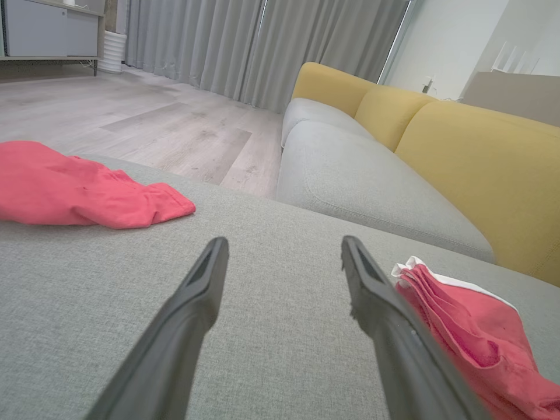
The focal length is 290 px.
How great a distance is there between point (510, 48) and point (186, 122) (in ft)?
6.943

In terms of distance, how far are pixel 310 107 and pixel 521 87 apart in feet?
4.099

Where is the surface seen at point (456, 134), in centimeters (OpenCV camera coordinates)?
(71.5, -30.7, 114.1)

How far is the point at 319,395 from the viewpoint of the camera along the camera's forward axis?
20.6 cm

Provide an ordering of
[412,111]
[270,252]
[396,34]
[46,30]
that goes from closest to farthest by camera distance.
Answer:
[270,252] < [412,111] < [46,30] < [396,34]

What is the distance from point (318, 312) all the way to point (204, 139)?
5.946 feet

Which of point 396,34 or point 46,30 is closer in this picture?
point 46,30

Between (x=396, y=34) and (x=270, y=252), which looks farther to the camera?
(x=396, y=34)

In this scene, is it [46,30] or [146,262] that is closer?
[146,262]

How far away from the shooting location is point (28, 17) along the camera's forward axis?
1707mm

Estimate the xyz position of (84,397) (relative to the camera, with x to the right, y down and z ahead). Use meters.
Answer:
(-0.121, 0.116, 0.167)

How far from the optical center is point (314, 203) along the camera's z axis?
676mm

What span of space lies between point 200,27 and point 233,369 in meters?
3.935

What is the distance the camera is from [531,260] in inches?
26.95

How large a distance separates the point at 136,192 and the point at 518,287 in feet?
2.019

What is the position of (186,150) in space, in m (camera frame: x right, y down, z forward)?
(-0.527, -0.337, 1.624)

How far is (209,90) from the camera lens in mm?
3609

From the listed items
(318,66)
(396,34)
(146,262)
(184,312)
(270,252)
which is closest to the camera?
(184,312)

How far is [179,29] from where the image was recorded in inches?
132.16

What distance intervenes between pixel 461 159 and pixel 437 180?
0.123m

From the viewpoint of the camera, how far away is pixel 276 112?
3.701 meters

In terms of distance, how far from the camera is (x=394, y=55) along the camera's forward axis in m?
3.211

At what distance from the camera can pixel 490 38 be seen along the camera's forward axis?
1.623 meters
